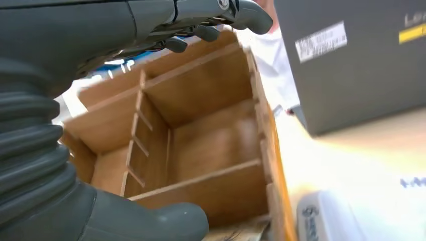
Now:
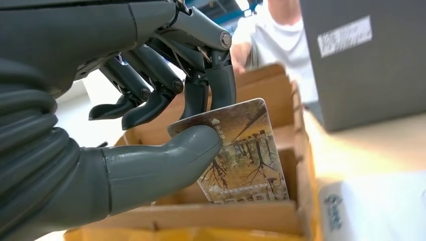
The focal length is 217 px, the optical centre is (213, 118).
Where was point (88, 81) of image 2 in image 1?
[68, 93]
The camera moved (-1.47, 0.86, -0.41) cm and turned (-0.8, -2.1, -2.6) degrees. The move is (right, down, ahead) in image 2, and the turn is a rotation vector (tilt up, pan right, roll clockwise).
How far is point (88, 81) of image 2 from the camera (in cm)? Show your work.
Same point in image 1: (68, 93)
Lens distortion: small
Without the rotation = (68, 93) rotated by (0.8, 2.1, 2.6) degrees = (80, 84)
Parallax in x = 80 − 88 = -8 px, too small to triangulate
Depth ≈ 45.0 cm
